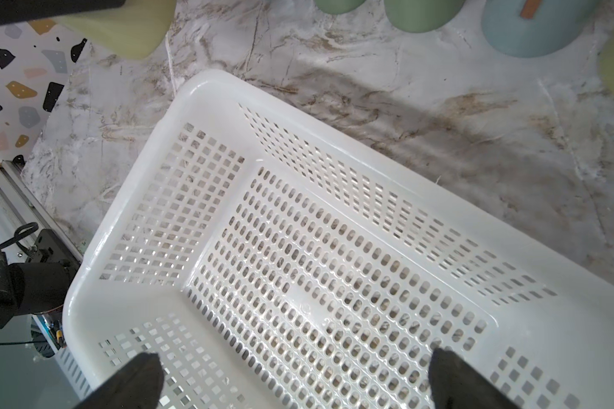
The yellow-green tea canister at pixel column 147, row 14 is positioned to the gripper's left.
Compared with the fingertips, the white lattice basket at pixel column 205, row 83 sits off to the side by 8.1 cm to the left.
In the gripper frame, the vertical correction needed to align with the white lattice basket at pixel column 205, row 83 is 6.4 cm up.
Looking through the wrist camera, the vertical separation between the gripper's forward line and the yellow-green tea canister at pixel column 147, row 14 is 11.0 cm up.
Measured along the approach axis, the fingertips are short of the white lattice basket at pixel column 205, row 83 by 20.1 cm.
